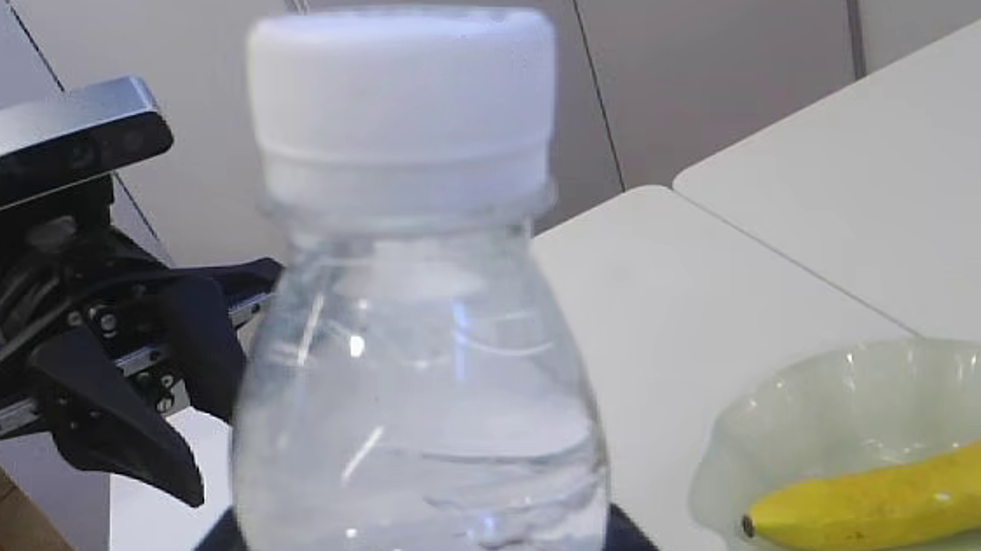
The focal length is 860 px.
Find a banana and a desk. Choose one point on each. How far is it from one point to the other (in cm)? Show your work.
Banana: pixel (875, 506), depth ≈ 46.1 cm
Desk: pixel (702, 257), depth ≈ 75.9 cm
Difference in the image plane ≈ 16.4 cm
Depth difference = 75.9 − 46.1 = 29.8 cm
Total distance = √(difference in the image plane² + depth difference²) = √(16.4² + 29.8²) = 34.0 cm
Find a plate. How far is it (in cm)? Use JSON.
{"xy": [772, 433], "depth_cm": 52.3}
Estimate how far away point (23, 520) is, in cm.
240.9
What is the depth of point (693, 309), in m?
0.70
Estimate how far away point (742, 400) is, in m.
0.53
